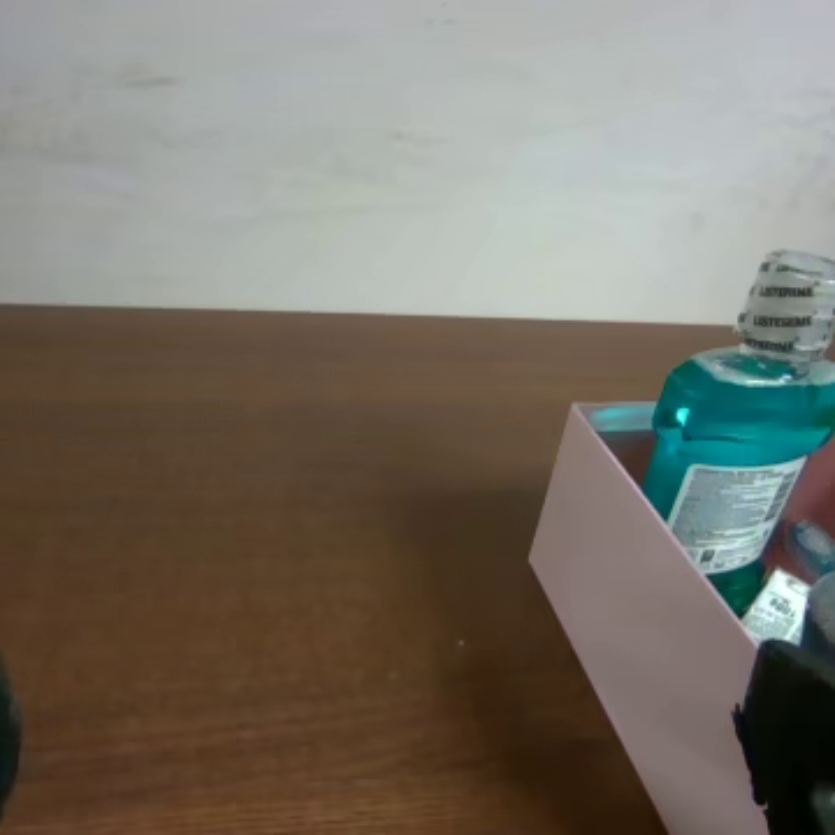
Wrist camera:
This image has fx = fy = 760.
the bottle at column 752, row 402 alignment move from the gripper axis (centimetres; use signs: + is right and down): [13.6, 4.5]
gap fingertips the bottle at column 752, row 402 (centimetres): 23.1
